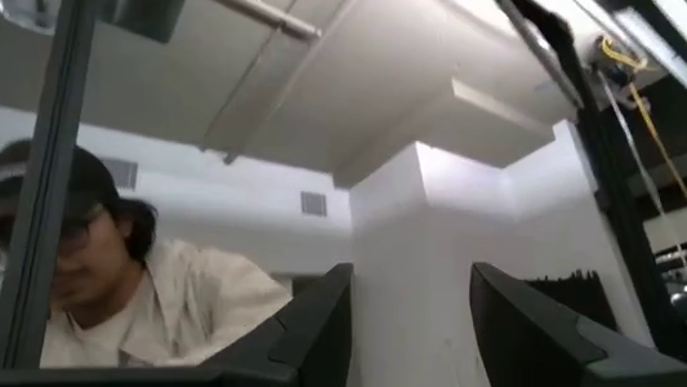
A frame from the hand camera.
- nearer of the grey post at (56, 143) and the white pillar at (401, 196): The grey post.
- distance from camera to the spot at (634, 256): 0.7 meters.
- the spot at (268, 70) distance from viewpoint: 2.9 meters.
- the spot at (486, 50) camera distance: 2.8 meters.
